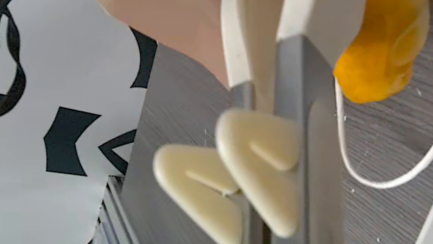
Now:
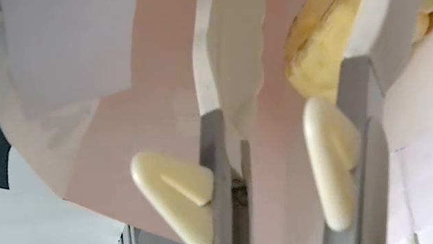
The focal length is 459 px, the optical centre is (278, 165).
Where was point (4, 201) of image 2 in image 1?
out of view
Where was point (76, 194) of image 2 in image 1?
[127, 24]
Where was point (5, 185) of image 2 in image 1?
out of view
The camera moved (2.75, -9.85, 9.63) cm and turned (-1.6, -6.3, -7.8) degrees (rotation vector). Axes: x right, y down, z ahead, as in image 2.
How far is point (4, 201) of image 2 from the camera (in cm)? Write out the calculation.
In image 1: out of view, so can't triangulate
Depth by eye ≈ 60.5 cm
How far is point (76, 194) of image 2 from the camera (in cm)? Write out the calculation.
In image 1: (127, 24)
Lens distortion: small, but non-square pixels can throw off triangulation
Depth by eye ≈ 16.2 cm
